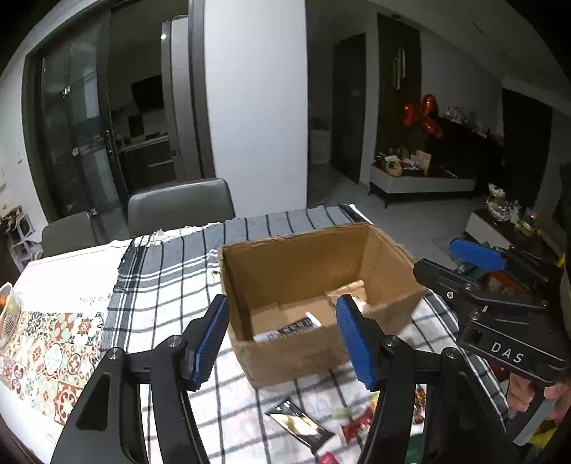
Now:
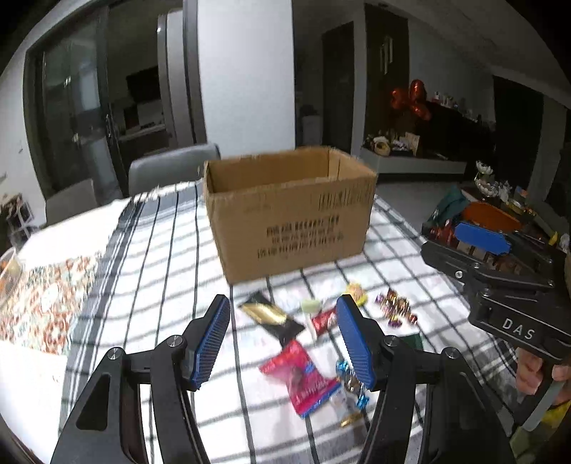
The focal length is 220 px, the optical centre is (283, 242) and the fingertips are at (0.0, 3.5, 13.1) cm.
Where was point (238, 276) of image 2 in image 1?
[265, 381]
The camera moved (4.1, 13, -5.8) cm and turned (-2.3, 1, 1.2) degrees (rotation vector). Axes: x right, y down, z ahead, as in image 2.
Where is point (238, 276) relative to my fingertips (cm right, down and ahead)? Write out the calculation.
In image 1: (265, 381)
Lens distortion: too large to triangulate
Depth by eye ~ 31.6 cm
Right of the camera = (x - centre x) * depth / focal length = (238 - 283) * 31.6 / 220 = -6.5 cm
Down from the camera = (y - centre y) * depth / focal length = (276 - 242) * 31.6 / 220 = 4.9 cm
From the fingertips = (right, down, depth) - fingertips = (-6.5, 4.9, 31.6) - (0.0, 3.5, 13.1) = (-6.5, 1.4, 18.5) cm
If I closed now, would that point be between the fingertips? no
